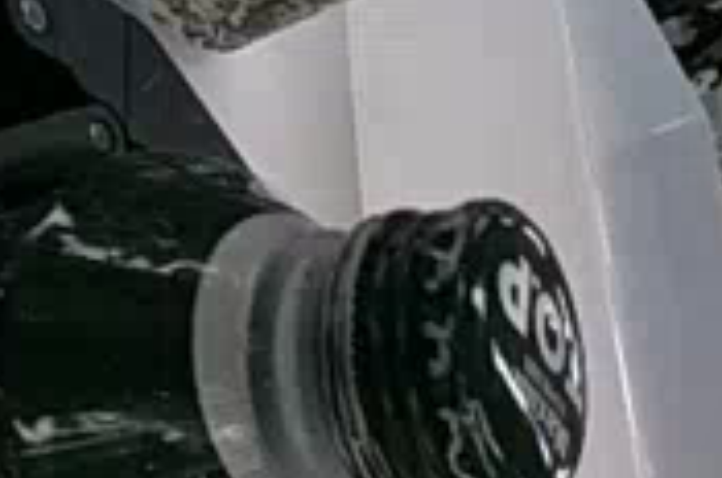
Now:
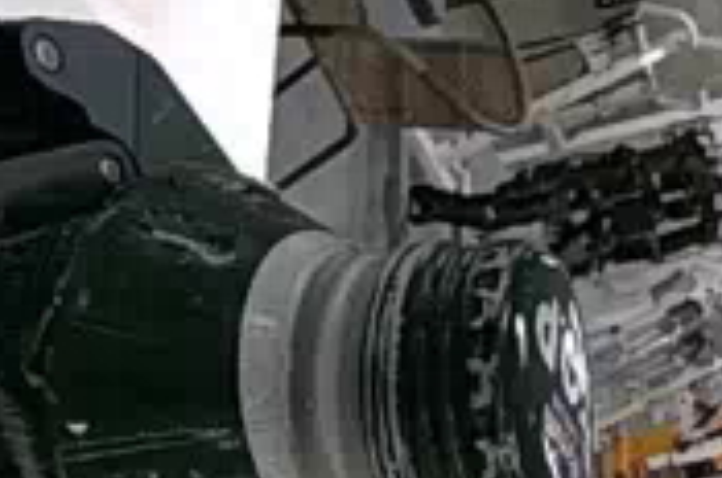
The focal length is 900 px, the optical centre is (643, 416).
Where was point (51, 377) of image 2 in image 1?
moved
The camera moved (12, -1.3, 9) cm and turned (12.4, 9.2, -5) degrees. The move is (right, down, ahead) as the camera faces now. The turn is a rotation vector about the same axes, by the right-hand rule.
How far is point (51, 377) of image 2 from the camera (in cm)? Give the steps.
Match in image 1: it moved, so can't triangulate
Estimated depth ≈ 9.7 cm
